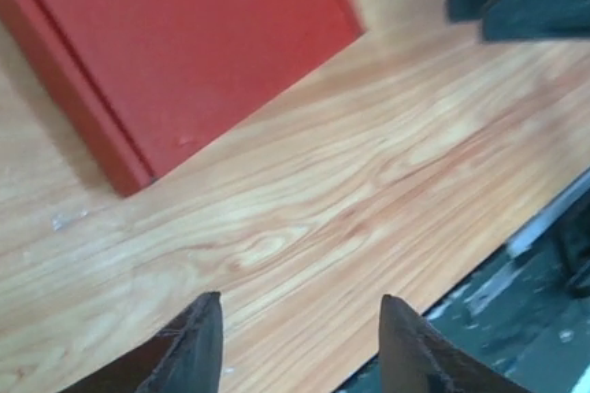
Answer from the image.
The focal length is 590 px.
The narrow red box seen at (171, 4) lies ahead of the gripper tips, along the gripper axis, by 10.6 centimeters.
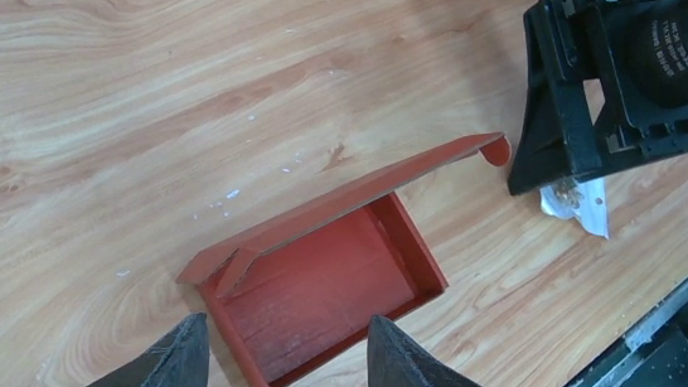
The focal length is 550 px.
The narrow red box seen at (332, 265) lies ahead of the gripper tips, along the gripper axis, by 12.5 centimeters.
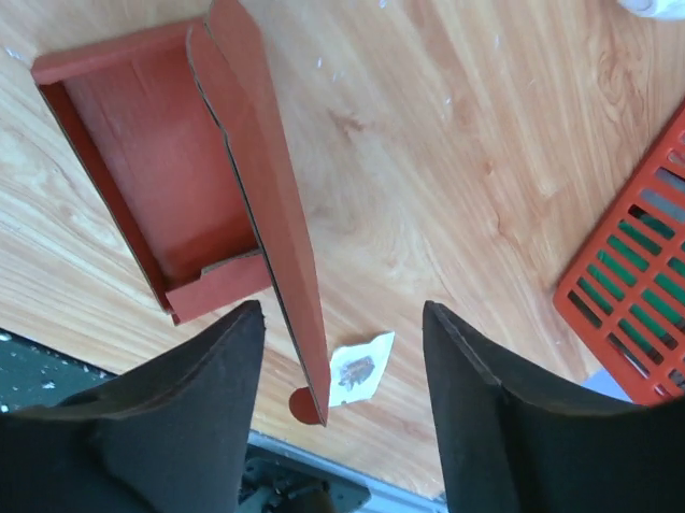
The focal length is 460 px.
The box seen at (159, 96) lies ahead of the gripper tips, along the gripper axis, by 10.1 centimeters.
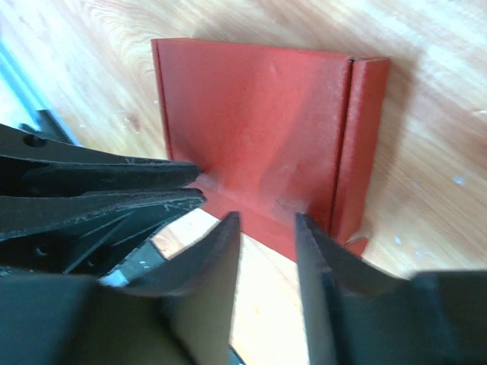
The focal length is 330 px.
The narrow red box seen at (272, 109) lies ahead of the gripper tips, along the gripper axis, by 3.2 centimeters.
